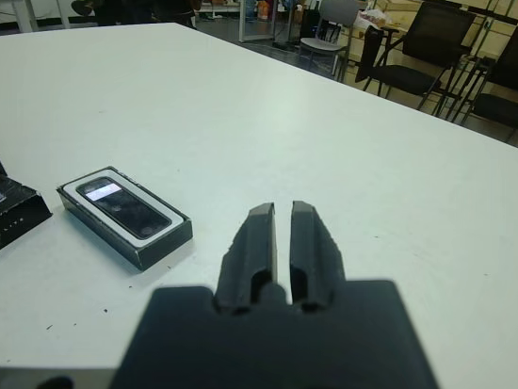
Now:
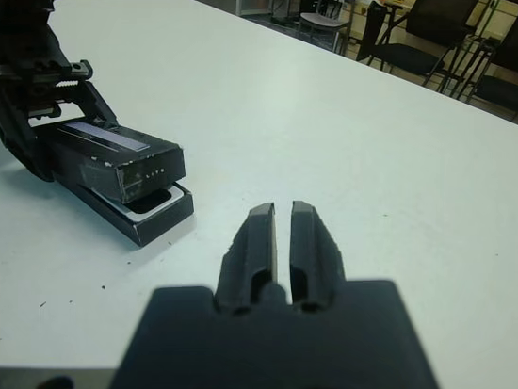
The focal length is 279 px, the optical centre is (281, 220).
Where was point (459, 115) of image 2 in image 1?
[453, 137]
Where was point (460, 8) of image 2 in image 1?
[454, 29]
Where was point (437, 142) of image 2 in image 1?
[429, 164]
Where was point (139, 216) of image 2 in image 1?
[141, 241]
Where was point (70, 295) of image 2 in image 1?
[74, 318]
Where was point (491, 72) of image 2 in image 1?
[487, 89]
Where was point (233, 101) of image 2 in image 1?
[233, 127]
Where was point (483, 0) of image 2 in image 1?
[477, 21]
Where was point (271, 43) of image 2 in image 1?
[270, 71]
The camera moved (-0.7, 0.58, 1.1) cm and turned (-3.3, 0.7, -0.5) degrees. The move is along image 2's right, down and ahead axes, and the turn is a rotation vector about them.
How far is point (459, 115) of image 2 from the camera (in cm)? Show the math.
Match in image 1: (453, 137)
Lens distortion: small
Corrected for the turn = (453, 137) rotated by (3.3, -0.7, 0.5) degrees = (452, 121)
Disparity in x = 452 - 459 = -7 px, too small to triangulate
Depth by eye ≈ 46.8 cm
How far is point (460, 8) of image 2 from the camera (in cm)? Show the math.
Match in image 1: (454, 29)
Lens distortion: small
Corrected for the turn = (454, 29) rotated by (3.3, -0.7, 0.5) degrees = (458, 8)
Disparity in x = 458 - 460 = -2 px, too small to triangulate
Depth by eye ≈ 211.3 cm
